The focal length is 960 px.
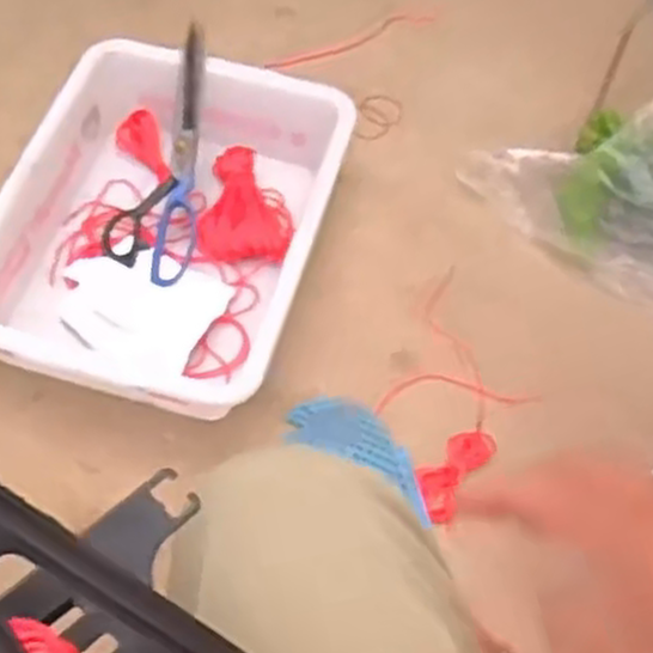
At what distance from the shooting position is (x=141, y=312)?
0.94m

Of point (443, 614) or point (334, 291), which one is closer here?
point (443, 614)

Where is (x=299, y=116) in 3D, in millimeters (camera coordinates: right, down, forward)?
(-32, -225, 1068)

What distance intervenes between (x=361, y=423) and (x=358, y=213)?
10.61 inches

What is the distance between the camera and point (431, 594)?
1.355ft

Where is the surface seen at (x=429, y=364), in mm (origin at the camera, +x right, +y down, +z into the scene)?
(101, 39, 976)

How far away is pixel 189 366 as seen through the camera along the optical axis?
914 millimetres

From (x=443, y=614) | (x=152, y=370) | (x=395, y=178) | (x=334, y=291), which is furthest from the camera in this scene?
(x=395, y=178)

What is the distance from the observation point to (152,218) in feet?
3.31

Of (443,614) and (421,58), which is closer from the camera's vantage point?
(443,614)

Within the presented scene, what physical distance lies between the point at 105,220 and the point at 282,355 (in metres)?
0.26

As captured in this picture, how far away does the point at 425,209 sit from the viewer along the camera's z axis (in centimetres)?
109.3

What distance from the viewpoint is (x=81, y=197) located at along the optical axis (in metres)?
1.05

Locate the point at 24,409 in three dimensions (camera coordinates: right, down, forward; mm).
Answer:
(-281, 77, 861)

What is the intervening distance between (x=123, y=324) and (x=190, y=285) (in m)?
0.09

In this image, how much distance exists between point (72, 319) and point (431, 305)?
36.9 centimetres

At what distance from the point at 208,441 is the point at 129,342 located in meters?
0.12

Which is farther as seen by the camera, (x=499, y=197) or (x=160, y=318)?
(x=499, y=197)

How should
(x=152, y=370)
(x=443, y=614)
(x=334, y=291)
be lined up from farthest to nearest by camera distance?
(x=334, y=291) → (x=152, y=370) → (x=443, y=614)

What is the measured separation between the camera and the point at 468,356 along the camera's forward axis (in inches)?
38.72

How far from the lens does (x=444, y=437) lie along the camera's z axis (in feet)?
3.03

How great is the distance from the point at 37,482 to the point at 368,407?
0.33 metres

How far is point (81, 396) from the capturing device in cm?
88.9
